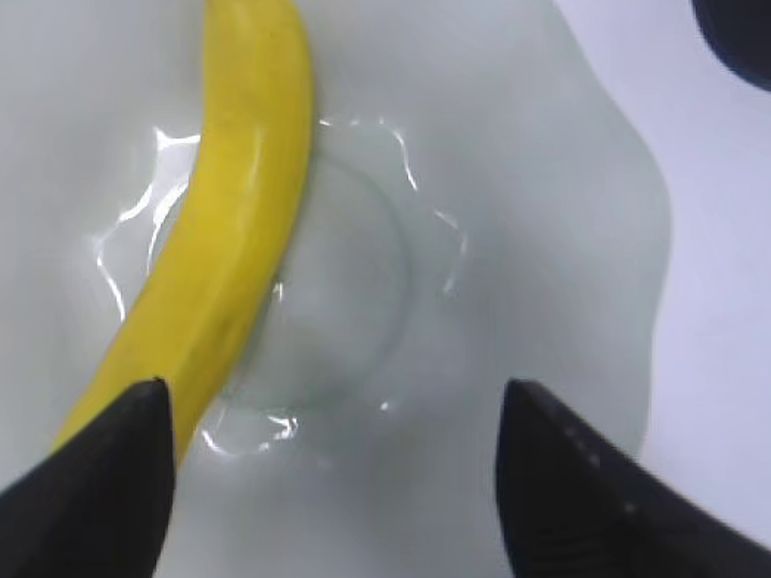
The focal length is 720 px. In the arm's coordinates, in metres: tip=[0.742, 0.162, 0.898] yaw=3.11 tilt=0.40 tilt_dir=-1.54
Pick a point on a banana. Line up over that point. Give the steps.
Banana: at (185, 332)
Going straight down, the gripper lands at: (335, 355)
Gap right in the image ≈ -0.041 m
Gap up in the image ≈ 0.011 m
Image right, in the arm's axes = (cos(yaw), sin(yaw)) = (cos(3.11), sin(3.11)) = (-1.000, 0.032)
Image up, in the arm's axes = (-sin(yaw), cos(yaw)) = (-0.032, -1.000)
Move = gap right × image right + gap up × image up = -0.041 × (-1.000, 0.032) + 0.011 × (-0.032, -1.000) = (0.041, -0.012) m
Target = tip + move = (0.742, 0.162) + (0.041, -0.012) = (0.783, 0.150) m
Distance to move = √(0.041² + (-0.012)²) = 0.043 m
Lined up already (within 0.02 m)? 0.043 ≥ 0.02, so no
